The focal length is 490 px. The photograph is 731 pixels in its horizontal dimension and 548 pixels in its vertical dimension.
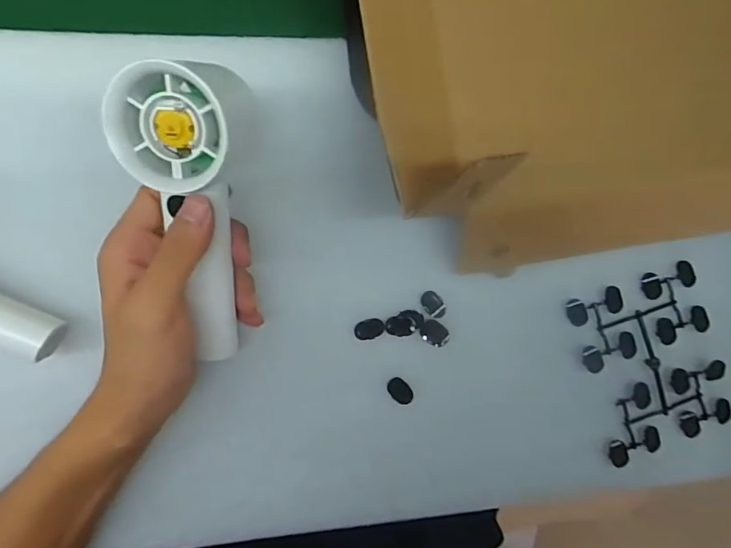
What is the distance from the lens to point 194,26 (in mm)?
426

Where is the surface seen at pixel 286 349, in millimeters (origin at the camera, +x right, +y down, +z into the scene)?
(-52, 50, 323)

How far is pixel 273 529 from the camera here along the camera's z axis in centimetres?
31.6

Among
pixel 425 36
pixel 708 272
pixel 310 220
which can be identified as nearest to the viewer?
pixel 425 36

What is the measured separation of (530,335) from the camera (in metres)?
0.34

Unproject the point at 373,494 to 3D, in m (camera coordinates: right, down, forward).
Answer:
(0.005, 0.148, 0.326)

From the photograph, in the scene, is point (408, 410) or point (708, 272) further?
point (708, 272)

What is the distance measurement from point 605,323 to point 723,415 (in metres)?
0.12

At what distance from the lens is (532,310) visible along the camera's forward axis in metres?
0.34

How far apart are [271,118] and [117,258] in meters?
0.13

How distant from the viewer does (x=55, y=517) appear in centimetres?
24.1

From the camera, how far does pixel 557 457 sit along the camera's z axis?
0.34 meters

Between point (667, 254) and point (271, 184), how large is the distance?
284 mm

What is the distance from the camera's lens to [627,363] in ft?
1.11

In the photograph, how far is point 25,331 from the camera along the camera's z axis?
26.7 centimetres

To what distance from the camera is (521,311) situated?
334 mm

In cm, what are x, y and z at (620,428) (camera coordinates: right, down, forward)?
(18.0, 10.9, 33.9)

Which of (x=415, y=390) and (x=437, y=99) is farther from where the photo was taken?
(x=415, y=390)

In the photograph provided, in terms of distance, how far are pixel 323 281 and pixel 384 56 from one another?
0.14 meters

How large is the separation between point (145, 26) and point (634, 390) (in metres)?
0.48

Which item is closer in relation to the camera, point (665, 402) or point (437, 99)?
point (437, 99)

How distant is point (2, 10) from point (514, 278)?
1.429 ft

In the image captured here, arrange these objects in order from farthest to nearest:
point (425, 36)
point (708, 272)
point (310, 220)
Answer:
point (708, 272)
point (310, 220)
point (425, 36)
